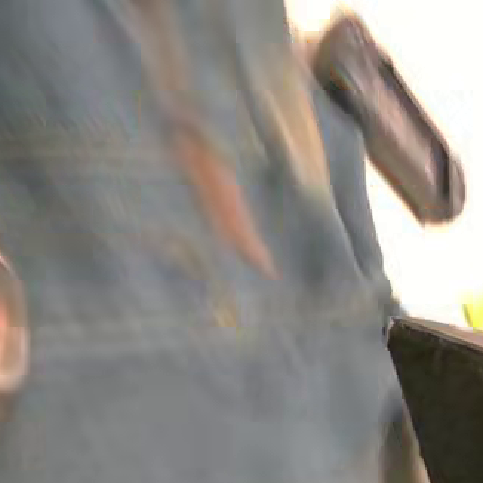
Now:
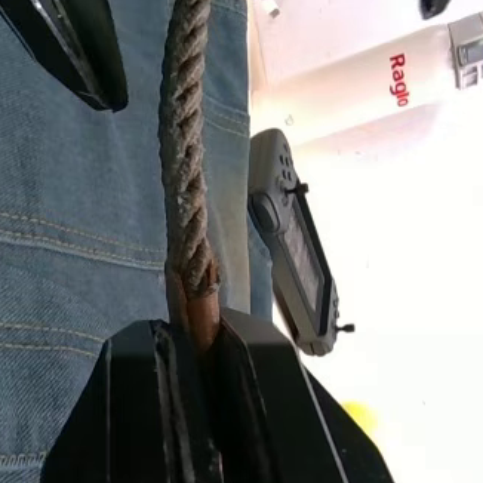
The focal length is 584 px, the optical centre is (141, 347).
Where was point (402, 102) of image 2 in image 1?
out of view
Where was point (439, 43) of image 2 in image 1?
out of view
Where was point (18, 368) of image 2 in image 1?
[75, 251]
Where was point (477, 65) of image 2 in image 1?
out of view
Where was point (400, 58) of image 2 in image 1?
out of view
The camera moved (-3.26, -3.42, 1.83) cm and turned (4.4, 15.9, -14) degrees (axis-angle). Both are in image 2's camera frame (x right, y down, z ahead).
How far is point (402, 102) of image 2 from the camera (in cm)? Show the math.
Match in image 1: out of view, so can't triangulate
Depth ≈ 53.2 cm
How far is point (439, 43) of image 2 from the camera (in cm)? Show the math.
Match in image 1: out of view, so can't triangulate
Depth ≈ 50.2 cm
